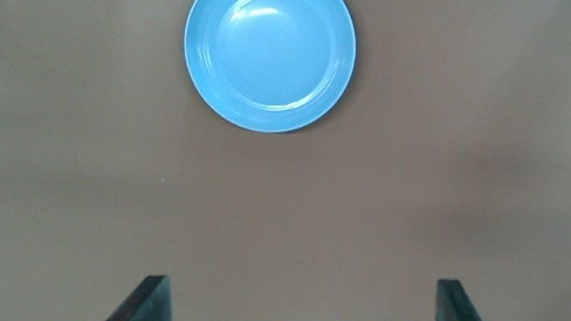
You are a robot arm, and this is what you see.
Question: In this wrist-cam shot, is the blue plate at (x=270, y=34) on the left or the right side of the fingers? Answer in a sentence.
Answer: From the hand's current position, the blue plate at (x=270, y=34) is to the left.

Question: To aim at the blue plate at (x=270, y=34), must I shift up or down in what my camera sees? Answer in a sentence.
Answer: In the wrist camera frame, the gripper points at the blue plate at (x=270, y=34) by going up.

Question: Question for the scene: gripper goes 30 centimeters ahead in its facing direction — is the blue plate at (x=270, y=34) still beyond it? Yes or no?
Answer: Yes.

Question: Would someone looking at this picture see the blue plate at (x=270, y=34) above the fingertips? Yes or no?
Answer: Yes.

